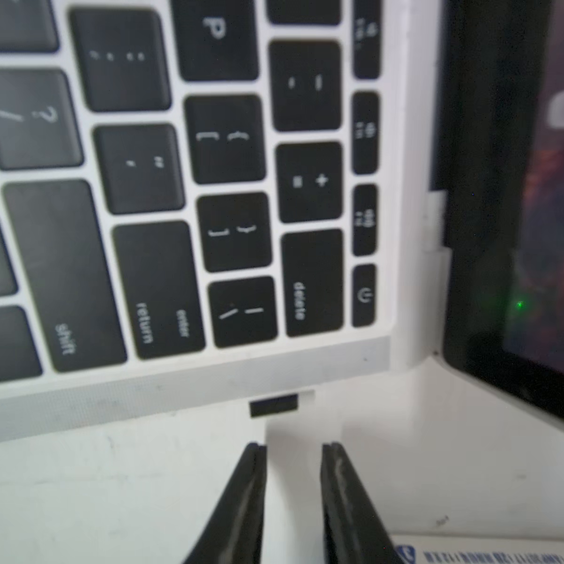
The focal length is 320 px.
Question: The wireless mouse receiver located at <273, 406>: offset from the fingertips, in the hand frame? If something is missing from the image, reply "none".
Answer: Left: 5 millimetres, then up: 17 millimetres, then forward: 4 millimetres.

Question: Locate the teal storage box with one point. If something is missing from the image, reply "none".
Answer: none

